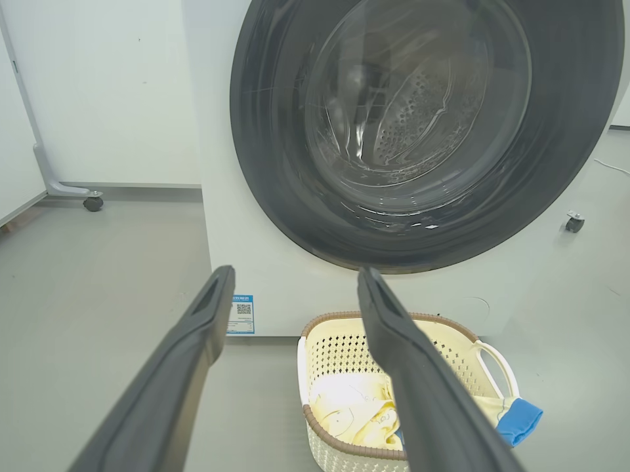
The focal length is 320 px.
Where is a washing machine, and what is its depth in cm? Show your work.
Location: (403, 115)
Edges: (201, 167), (583, 167)
Span in pixels = 583 - 201 = 382 px
Physical span ≈ 52.5 cm
Depth = focal length · physical span / span in pixels = 320 · 52.5 / 382 = 44.0 cm
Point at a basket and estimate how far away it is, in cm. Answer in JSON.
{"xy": [334, 353], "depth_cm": 57.2}
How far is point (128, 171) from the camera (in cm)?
115.2
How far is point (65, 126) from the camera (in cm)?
105.1
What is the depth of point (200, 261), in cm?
89.6
